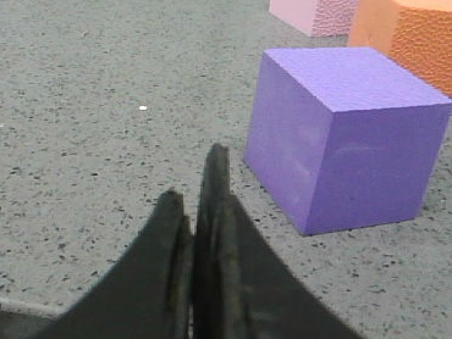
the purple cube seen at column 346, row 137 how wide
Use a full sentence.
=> Width-wise, the purple cube seen at column 346, row 137 comes in at 8.2 cm.
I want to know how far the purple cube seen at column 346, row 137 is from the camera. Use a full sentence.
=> Measured from the camera, the purple cube seen at column 346, row 137 is 23.1 cm away.
